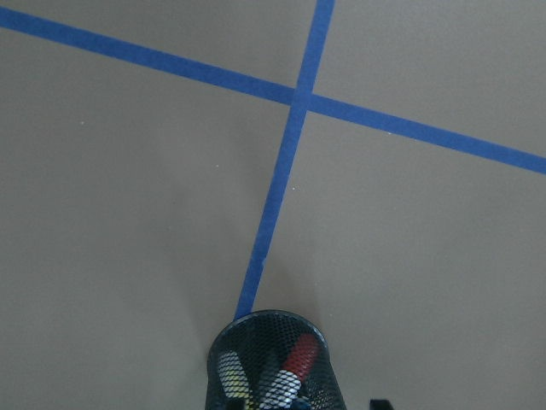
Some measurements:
Which has more distance from the camera: the point at (123, 61) or the point at (37, 331)? the point at (37, 331)
distance from the point at (150, 172) to the point at (123, 61)? No need to be exact. around 62 millimetres
Is the point at (150, 172) more distant from the camera than 600 millimetres? no
distance from camera to the point at (295, 257)? No need to be exact. around 252 millimetres
